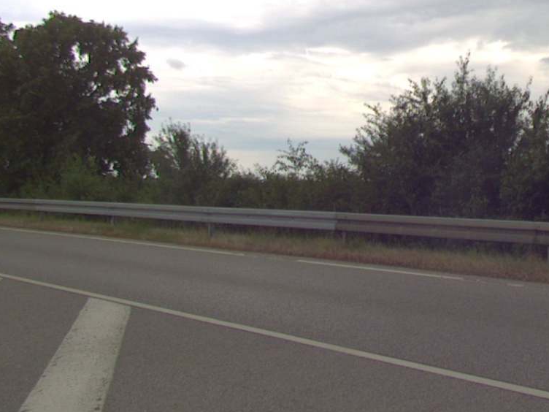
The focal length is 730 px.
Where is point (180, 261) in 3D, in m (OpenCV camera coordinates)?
(-1.53, 0.89, 12.72)

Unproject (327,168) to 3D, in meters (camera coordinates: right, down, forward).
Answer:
(1.32, -0.89, 17.92)

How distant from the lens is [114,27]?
118 feet

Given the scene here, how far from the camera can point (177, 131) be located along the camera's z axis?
20340 mm

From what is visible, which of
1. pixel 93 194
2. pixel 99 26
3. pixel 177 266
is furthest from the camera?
pixel 99 26

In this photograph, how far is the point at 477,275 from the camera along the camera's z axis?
9.90 m

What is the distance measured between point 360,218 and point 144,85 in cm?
2423

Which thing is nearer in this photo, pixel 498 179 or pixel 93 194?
pixel 498 179

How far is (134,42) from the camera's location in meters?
33.4

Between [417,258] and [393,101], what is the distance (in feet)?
13.9

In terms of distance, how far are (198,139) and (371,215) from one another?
20.8ft

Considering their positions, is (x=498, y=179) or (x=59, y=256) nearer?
(x=498, y=179)

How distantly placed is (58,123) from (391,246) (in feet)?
84.5

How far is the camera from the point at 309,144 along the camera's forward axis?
60.0 ft

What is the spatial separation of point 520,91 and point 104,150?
74.0 feet

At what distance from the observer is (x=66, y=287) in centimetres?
1008

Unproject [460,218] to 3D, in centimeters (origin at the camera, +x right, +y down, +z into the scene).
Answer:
(337, 22, 1288)

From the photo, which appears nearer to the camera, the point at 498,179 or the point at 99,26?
the point at 498,179

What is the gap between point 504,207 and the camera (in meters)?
12.5

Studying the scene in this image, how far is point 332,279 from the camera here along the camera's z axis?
32.8 ft

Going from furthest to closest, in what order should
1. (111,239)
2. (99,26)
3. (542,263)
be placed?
(99,26) → (111,239) → (542,263)

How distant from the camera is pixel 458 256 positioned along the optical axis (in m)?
11.6

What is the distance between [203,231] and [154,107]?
19718 millimetres
